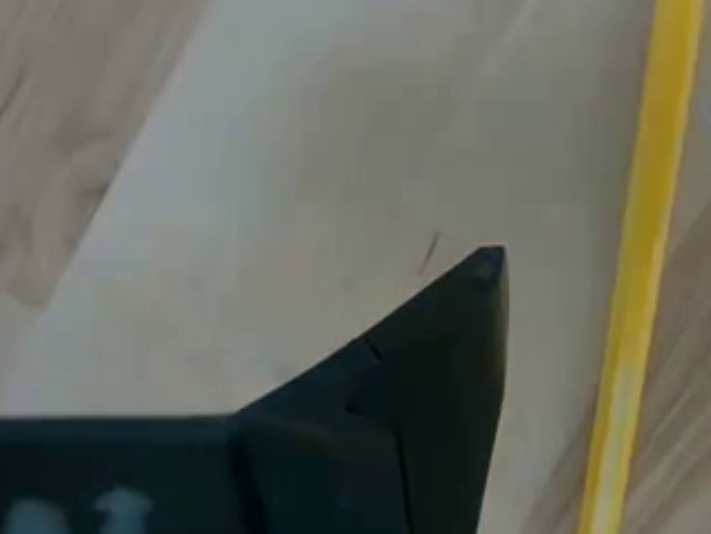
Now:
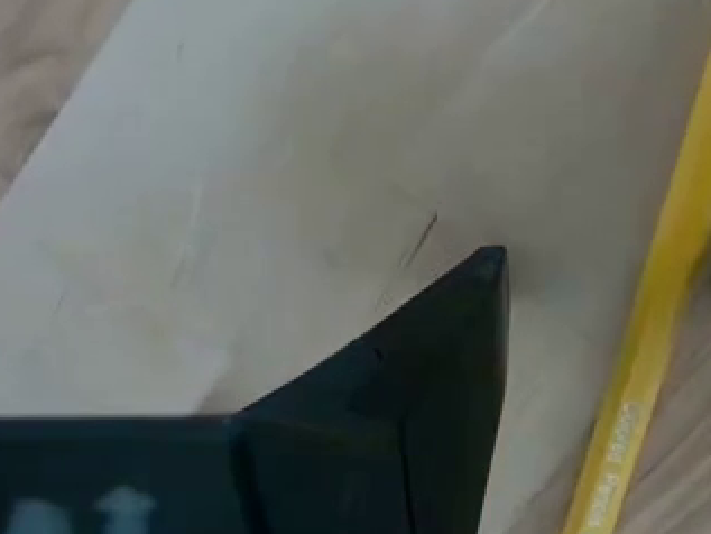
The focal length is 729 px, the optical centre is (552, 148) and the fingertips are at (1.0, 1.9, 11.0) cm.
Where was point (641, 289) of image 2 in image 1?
[618, 280]
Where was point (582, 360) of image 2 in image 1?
[577, 344]
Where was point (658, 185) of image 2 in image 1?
[621, 187]
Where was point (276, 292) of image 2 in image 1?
[308, 321]
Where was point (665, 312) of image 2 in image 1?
[640, 299]
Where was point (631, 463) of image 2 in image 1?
[630, 441]
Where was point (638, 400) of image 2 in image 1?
[628, 380]
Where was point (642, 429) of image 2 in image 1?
[636, 406]
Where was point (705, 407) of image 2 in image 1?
[685, 379]
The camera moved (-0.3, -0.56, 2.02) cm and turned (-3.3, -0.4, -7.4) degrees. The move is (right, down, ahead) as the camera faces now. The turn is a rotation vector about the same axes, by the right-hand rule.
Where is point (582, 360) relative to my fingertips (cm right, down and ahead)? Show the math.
In image 1: (577, 344)
Lens distortion: small
Corrected for the turn = (577, 344) rotated by (3.3, 0.4, 7.4) degrees = (559, 302)
Shift in y = 302 - 360 = -58 px
Pixels from centre = 302 - 148 = 154 px
Depth = (focal length * move down - pixels from centre * move ahead) / shift = (729 * (-0.56) - 154 * 2.02) / (-58) = (-408.24 - 311.08) / (-58) = -719.32 / (-58) = 12.4 cm
Right of the camera = (x - centre x) * depth / focal length = (582 - 552) * 12.4 / 729 = 0.5 cm
Down from the camera = (y - centre y) * depth / focal length = (360 - 148) * 12.4 / 729 = 3.6 cm
Offset = (right, down, depth) - fingertips = (0.5, 3.6, 12.4) - (1.0, 1.9, 11.0) = (-0.5, 1.7, 1.4) cm
Between the fingers? no
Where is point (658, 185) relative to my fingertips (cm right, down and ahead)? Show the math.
In image 1: (621, 187)
Lens distortion: small
Corrected for the turn = (621, 187) rotated by (3.3, 0.4, 7.4) degrees = (623, 154)
Shift in x = 623 - 658 = -35 px
Pixels from centre = 623 - 552 = 71 px
Depth = (focal length * move right - pixels from centre * move ahead) / shift = (729 * (-0.3) - 71 * 2.02) / (-35) = (-218.7 - 143.42) / (-35) = -362.12 / (-35) = 10.3 cm
Right of the camera = (x - centre x) * depth / focal length = (658 - 552) * 10.3 / 729 = 1.5 cm
Down from the camera = (y - centre y) * depth / focal length = (185 - 148) * 10.3 / 729 = 0.5 cm
Offset = (right, down, depth) - fingertips = (1.5, 0.5, 10.3) - (1.0, 1.9, 11.0) = (0.5, -1.4, -0.7) cm
Between the fingers? maybe
